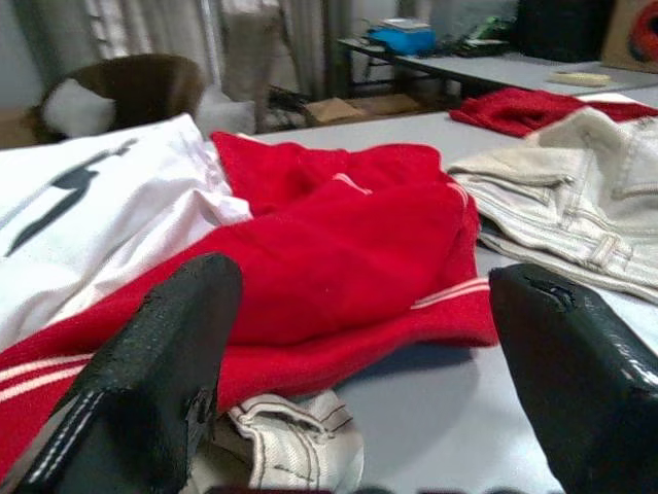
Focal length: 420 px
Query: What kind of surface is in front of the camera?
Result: It is a smooth, light-coloured tabletop.
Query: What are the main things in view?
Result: Clothes, tables, a chair and a cardboard box
Query: Quick one: depth of the red shirt at <339, 257>? Measure in metres. Leave out the unit.
Result: 0.186
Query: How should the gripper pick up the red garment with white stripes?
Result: Pinch a raised fold of the cloth and lift slowly, so that it doesn't drag the clothes around it.
Query: Determine the distance from the spot at <463, 285> to the red shirt at <339, 257>. Measure in metres. Leave out the unit.
Result: 0.097
